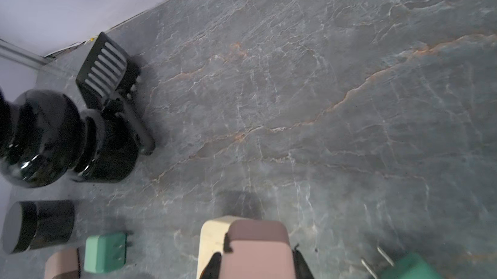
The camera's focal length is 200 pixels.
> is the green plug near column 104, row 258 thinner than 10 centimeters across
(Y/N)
Y
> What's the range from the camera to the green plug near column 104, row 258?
~0.243 meters
